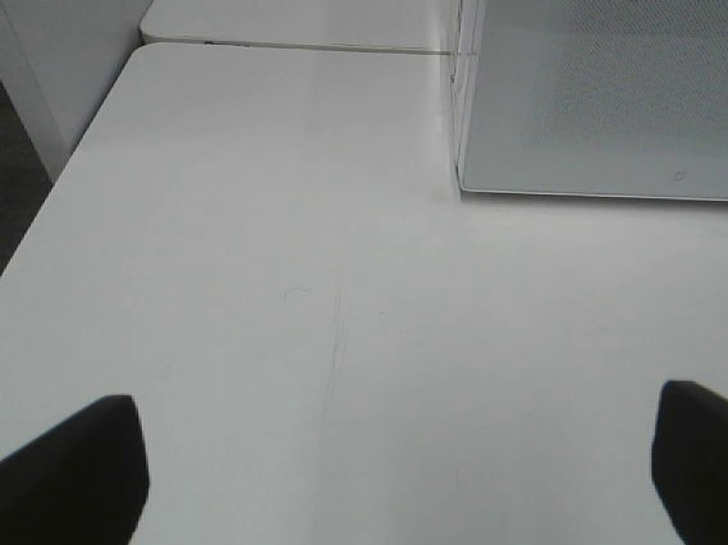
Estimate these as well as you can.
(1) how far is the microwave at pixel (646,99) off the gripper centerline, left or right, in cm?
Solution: Right 17.5 cm
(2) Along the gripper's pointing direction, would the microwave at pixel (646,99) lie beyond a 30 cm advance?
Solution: Yes
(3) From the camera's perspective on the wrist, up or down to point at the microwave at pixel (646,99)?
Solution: Up
